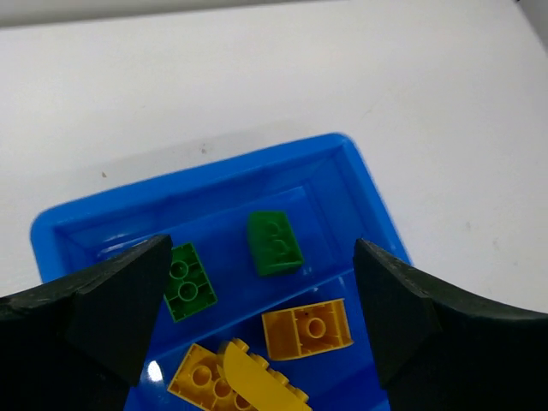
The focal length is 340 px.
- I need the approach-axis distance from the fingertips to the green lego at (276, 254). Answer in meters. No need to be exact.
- 0.05 m
